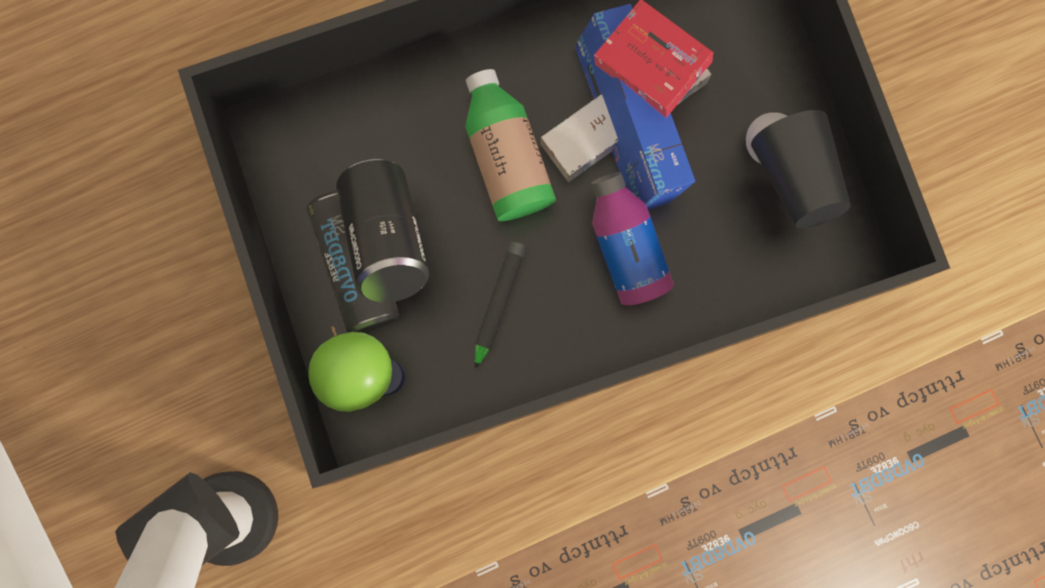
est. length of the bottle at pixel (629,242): 0.125 m
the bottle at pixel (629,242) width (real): 0.053 m
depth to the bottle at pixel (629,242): 1.191 m
